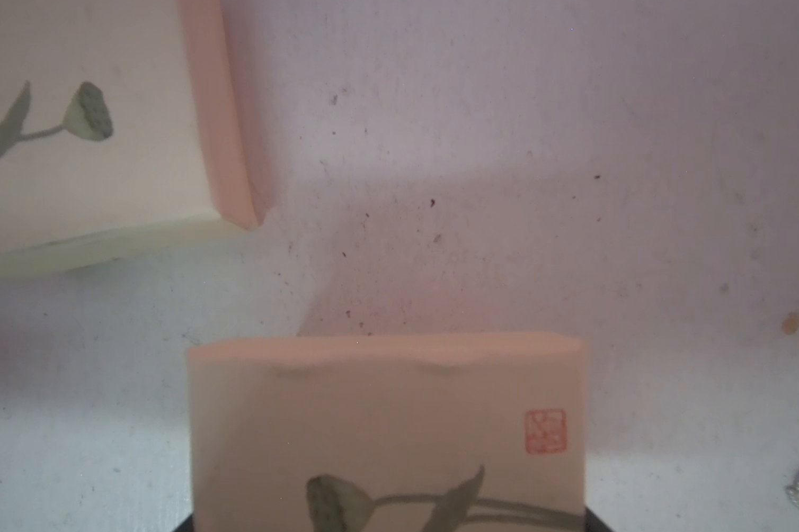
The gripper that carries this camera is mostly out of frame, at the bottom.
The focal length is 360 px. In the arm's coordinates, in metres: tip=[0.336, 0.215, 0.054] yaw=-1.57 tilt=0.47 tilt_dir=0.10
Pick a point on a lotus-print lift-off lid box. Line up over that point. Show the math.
Lotus-print lift-off lid box: at (373, 510)
Spot straight below the gripper: (394, 513)
Offset right in the image: about -0.004 m
Offset up in the image: about 0.008 m
Image right, in the arm's axes = (cos(yaw), sin(yaw)) = (cos(-1.57), sin(-1.57)) = (0.001, -1.000)
Image up, in the arm's axes = (-sin(yaw), cos(yaw)) = (1.000, 0.001)
Move = offset right * image right + offset up * image up = -0.004 * (0.001, -1.000) + 0.008 * (1.000, 0.001) = (0.008, 0.004) m
Target = tip + move = (0.336, 0.215) + (0.008, 0.004) = (0.344, 0.219) m
Distance to move = sqrt(0.008^2 + 0.004^2) = 0.009 m
Lined up to begin with (within 0.02 m)? 0.009 < 0.02, so yes
